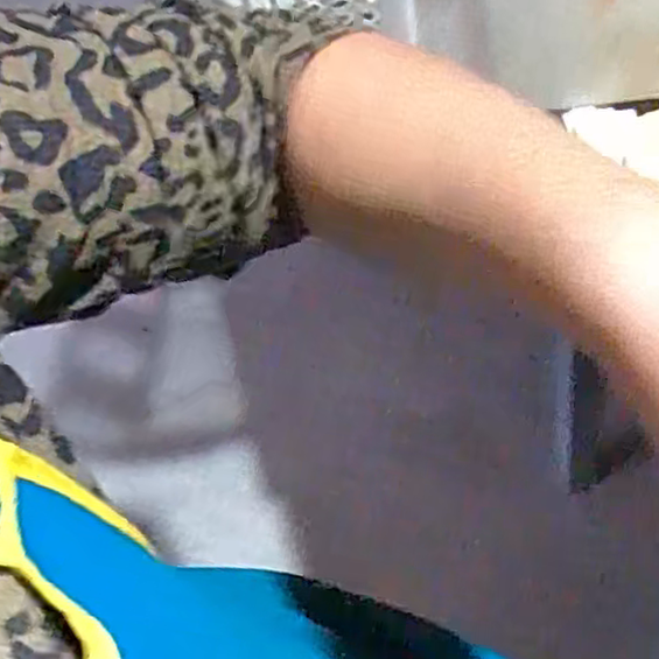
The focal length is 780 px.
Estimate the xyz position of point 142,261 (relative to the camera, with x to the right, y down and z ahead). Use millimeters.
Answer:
(-61, -24, 287)

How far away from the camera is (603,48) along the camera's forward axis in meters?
0.452

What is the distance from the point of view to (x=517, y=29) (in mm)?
451

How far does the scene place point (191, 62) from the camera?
26.9 cm

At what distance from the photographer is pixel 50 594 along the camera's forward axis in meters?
0.217

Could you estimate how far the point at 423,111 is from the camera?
0.879ft

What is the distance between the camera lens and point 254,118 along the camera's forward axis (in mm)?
283

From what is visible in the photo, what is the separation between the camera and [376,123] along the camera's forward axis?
275 millimetres

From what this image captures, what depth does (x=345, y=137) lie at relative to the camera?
282 millimetres

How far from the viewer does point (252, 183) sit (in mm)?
288
